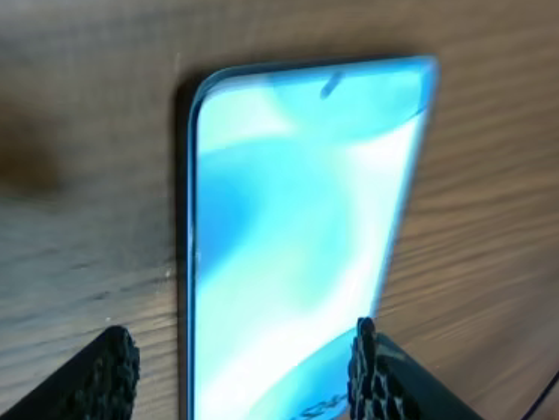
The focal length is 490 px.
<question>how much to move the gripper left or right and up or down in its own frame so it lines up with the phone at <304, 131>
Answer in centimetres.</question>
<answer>Move 1.5 cm to the right and 2.8 cm up.</answer>
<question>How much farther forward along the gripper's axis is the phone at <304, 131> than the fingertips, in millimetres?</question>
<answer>The phone at <304, 131>: 48 mm.</answer>
